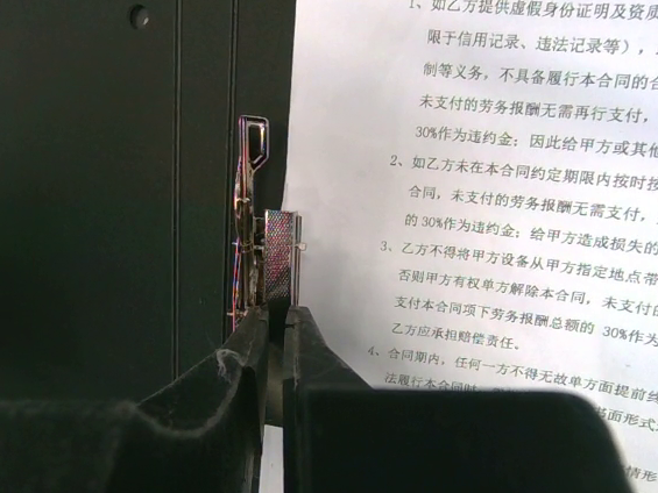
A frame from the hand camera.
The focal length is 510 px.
Along the camera's viewing axis, the files @ 565,184 is 0.15 m out.
In the real scene, the metal clip @ 269,247 and the files @ 565,184 are separated by 0.09 m, point to point.
The 3D distance between point 596,155 and point 178,12 comes to 0.14 m.
Measured in 3D, the distance from point 454,343 to point 592,0 is 0.10 m.
Subtracting the depth of point 610,55 from that of point 454,343 gives 0.02 m.
Looking through the camera, the metal clip @ 269,247 is about 0.15 m away.
